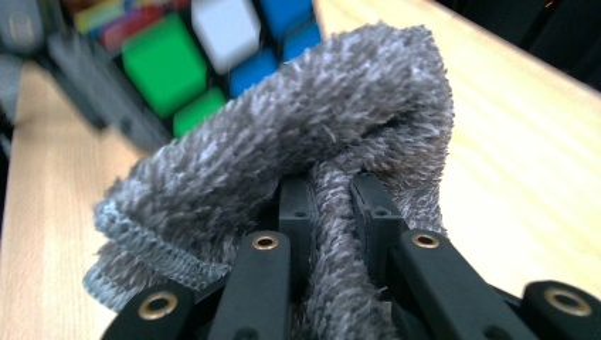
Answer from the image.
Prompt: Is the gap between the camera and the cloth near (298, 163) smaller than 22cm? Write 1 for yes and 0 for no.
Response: 1

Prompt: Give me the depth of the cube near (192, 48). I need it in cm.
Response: 10.9cm

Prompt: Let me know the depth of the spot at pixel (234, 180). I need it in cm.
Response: 8.3cm

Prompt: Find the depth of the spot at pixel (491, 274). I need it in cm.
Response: 20.5cm

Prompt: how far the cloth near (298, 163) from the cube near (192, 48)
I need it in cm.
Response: 5.8cm

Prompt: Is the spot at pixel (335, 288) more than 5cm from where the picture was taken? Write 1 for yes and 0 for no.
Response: 1

